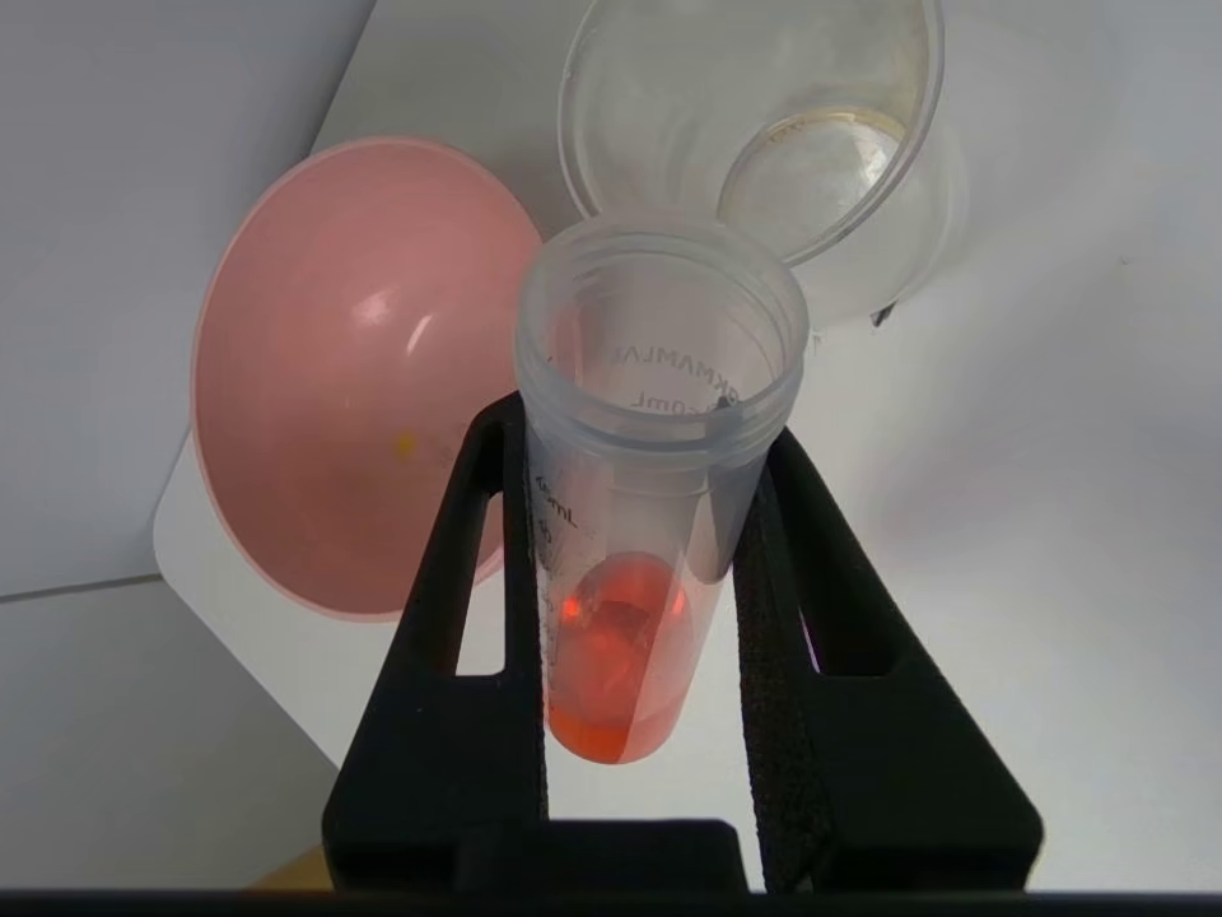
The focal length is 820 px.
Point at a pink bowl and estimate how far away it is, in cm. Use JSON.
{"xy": [362, 301], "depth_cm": 31.5}
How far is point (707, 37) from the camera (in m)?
0.281
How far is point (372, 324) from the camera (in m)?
0.320
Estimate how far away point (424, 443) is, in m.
0.324
